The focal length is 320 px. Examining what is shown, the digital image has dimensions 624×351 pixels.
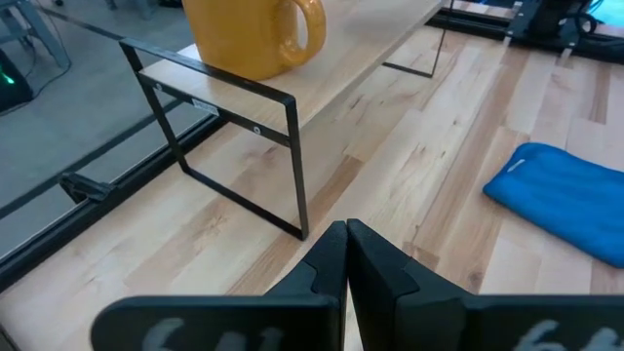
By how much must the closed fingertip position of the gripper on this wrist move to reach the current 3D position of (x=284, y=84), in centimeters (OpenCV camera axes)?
(-3.9, -10.7, 18.6)

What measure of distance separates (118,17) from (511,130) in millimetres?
3738

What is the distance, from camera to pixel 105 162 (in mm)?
1683

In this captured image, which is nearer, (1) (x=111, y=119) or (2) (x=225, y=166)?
(2) (x=225, y=166)

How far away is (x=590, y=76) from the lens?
0.560 m

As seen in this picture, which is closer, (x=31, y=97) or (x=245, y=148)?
(x=245, y=148)

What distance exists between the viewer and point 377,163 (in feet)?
1.414

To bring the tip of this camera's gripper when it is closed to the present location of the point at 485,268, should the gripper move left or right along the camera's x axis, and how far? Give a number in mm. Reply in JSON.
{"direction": "right", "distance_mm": 165}

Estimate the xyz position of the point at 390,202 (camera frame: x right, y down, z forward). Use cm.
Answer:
(9.2, 2.9, 38.6)

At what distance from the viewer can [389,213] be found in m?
0.375

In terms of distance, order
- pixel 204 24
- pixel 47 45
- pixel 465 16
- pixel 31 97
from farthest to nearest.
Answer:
pixel 47 45, pixel 31 97, pixel 465 16, pixel 204 24

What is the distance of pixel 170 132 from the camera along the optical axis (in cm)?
38.6

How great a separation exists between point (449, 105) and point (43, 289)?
23.05 inches

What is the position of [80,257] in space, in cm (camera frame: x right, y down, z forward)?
(-26.1, 8.8, 34.7)

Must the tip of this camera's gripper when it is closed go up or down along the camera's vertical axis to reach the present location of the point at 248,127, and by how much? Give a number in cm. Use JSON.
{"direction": "up", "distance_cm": 6.3}

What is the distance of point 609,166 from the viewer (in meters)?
0.413

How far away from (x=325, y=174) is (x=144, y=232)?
0.230 metres

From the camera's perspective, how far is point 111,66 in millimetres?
2390

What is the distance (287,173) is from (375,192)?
0.119 metres

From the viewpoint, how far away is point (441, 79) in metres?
0.567

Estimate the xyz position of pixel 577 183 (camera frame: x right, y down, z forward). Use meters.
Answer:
(0.318, 0.006, 0.378)

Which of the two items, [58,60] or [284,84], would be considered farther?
[58,60]

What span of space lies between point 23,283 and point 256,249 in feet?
0.805

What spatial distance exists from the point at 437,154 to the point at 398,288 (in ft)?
1.350

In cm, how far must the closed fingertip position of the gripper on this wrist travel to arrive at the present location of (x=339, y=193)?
28.8

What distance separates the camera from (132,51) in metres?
0.300

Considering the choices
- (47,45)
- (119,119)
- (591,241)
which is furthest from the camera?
(47,45)
